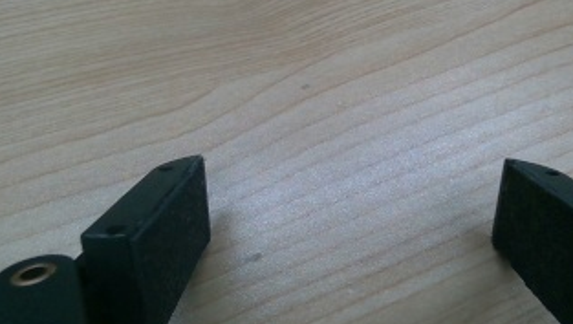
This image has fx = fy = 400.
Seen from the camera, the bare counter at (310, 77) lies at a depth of 5.1 in.
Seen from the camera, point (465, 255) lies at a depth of 4.0 in.
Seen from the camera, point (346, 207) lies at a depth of 4.3 in.
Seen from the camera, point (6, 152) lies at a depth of 4.9 in.
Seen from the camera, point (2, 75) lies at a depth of 5.4 in.
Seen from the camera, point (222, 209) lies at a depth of 4.4 in.
